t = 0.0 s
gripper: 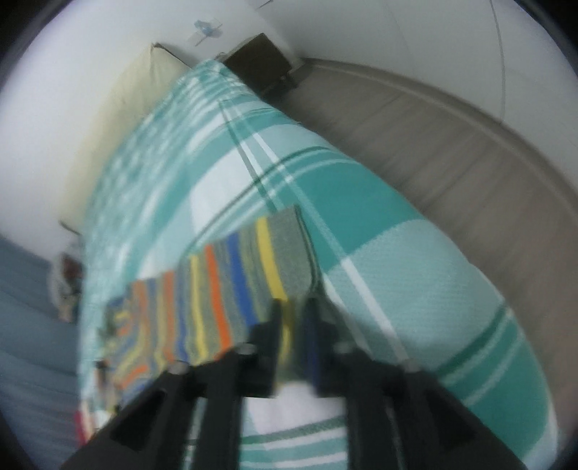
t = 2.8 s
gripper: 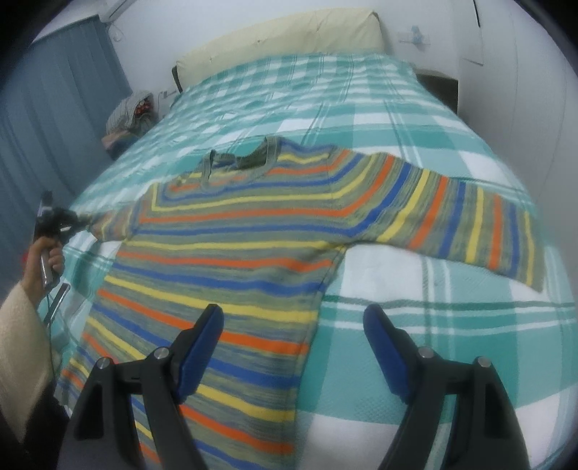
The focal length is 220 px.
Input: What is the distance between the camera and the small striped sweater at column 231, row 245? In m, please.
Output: 0.255 m
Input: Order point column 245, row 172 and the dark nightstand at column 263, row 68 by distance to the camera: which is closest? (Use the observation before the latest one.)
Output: Point column 245, row 172
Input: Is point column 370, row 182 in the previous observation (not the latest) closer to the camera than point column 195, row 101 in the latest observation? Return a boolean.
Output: True
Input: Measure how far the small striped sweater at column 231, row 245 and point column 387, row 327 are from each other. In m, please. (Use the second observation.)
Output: 0.205 m
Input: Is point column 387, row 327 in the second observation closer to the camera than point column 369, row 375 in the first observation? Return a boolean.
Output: False
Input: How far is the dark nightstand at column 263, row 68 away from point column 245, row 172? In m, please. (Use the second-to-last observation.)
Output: 1.276 m
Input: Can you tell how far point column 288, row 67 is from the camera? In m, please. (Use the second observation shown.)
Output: 1.021 m
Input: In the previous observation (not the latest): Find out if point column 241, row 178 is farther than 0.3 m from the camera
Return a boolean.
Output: False
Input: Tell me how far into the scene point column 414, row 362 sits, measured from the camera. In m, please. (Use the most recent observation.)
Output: 0.065 m
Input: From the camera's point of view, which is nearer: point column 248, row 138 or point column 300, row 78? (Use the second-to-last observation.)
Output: Point column 248, row 138
